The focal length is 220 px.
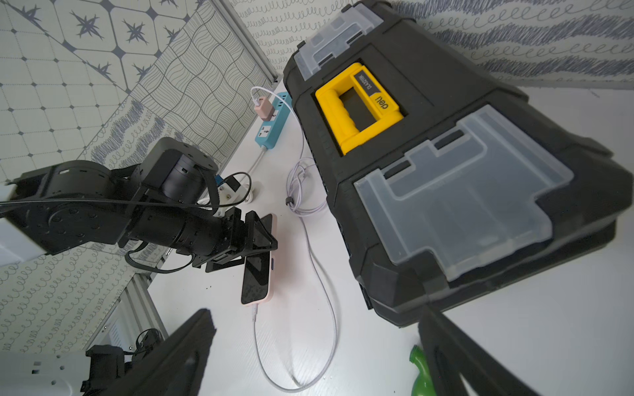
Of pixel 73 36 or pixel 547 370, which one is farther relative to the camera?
pixel 73 36

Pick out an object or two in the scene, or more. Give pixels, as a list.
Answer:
- thin white charging cable (335, 329)

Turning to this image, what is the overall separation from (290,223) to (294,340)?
0.197m

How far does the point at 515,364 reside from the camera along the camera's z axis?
0.243 m

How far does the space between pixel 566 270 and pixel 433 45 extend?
283 mm

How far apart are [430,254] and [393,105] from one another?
0.493 ft

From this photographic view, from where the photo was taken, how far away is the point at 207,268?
379 millimetres

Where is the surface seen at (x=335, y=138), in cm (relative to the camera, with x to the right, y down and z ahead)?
(2.6, -6.1, 26.0)

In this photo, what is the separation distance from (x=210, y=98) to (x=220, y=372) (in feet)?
2.115

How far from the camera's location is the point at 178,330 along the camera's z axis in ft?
0.258

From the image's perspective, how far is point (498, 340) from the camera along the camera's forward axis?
25.6 centimetres

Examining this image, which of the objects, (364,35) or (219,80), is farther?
(219,80)

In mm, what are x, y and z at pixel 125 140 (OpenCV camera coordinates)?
(-464, -125, 545)

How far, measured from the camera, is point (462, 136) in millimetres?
187

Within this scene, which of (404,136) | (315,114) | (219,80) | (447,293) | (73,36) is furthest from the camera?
(219,80)

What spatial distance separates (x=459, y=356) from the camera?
7.1 cm

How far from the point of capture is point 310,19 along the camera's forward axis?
51.2 centimetres

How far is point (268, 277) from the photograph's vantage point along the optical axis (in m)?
0.367
